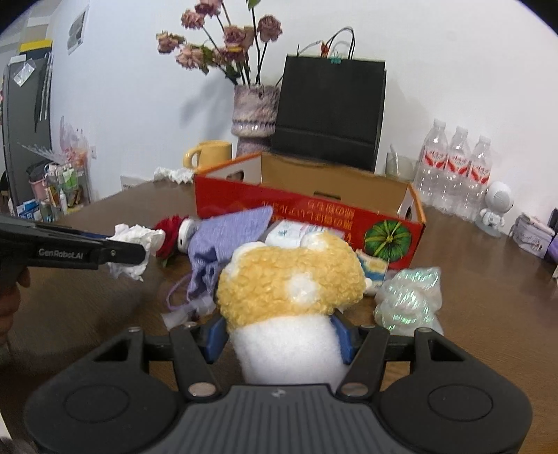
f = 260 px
Prompt: the depth at the iridescent wrapper at (408, 293)?
Response: 20.0 cm

Prompt: the depth at the spot at pixel (445, 293)?
Response: 27.8 cm

Prompt: the depth at the spot at pixel (92, 177)?
Response: 137.9 cm

Prompt: the depth at the spot at pixel (146, 284)?
Response: 25.4 cm

